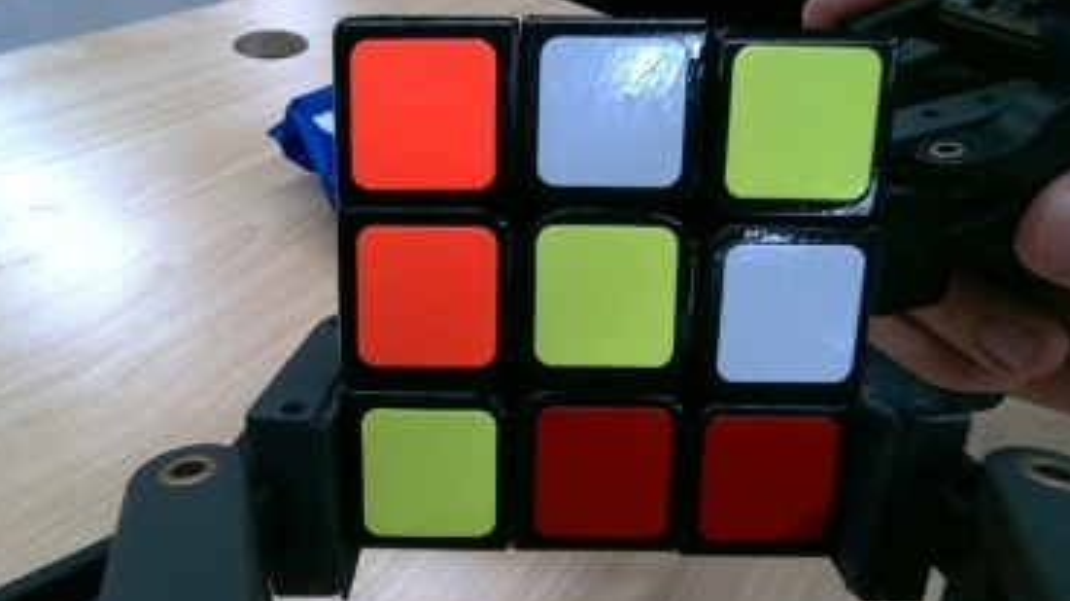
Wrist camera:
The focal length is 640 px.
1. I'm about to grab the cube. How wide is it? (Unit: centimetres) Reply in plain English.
Roughly 1.6 centimetres.
